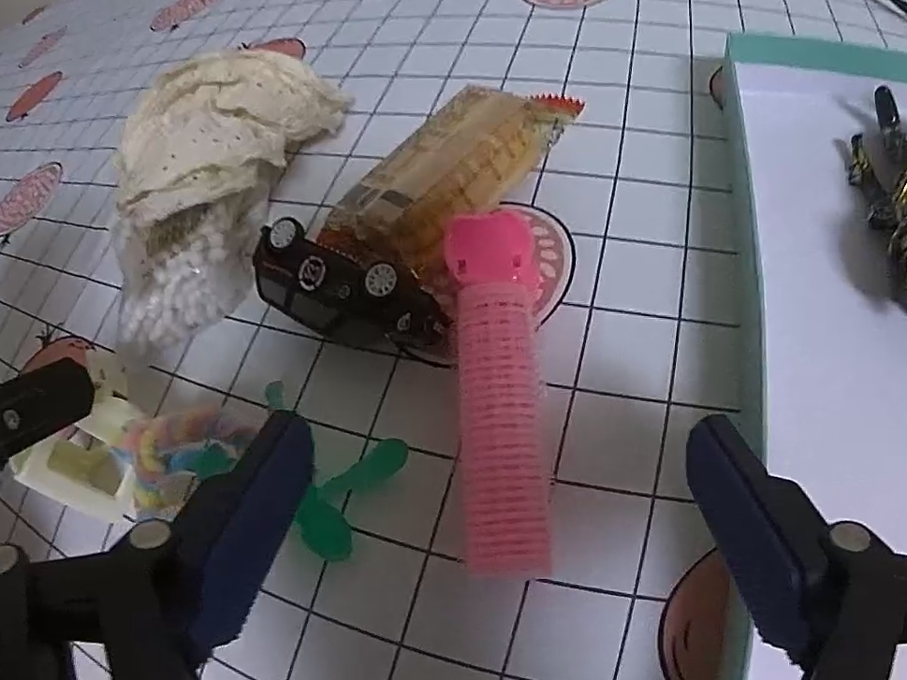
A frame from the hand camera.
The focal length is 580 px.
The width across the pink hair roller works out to 2 cm.
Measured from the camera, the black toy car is 17 cm away.
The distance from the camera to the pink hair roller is 15 cm.
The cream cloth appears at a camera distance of 18 cm.
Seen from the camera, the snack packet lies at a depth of 19 cm.
